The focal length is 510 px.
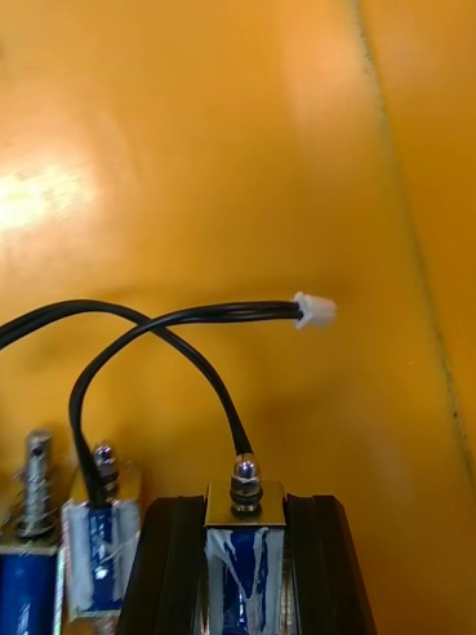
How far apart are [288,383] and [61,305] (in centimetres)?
5.5

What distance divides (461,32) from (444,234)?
0.041 m

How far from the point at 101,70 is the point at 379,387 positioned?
0.317 ft

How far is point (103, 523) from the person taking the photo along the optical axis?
108 mm

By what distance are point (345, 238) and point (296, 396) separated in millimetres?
40

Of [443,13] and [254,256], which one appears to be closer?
[443,13]

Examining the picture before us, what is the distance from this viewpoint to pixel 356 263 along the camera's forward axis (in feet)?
0.389

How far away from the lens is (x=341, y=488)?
0.131 metres

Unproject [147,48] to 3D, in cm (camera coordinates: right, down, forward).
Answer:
(-1.9, -5.6, 10.2)

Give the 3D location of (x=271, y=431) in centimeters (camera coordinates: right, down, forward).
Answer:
(0.8, 2.7, 12.5)

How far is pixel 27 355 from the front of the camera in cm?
11.2

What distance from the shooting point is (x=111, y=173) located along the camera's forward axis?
0.106m

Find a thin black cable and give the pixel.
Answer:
[196, 315]

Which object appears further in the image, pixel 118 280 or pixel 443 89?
pixel 118 280

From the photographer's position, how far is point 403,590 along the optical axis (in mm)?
140

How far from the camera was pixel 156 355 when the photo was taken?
0.116 m

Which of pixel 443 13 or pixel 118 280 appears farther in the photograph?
pixel 118 280

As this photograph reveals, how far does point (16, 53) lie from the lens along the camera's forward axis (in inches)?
3.89
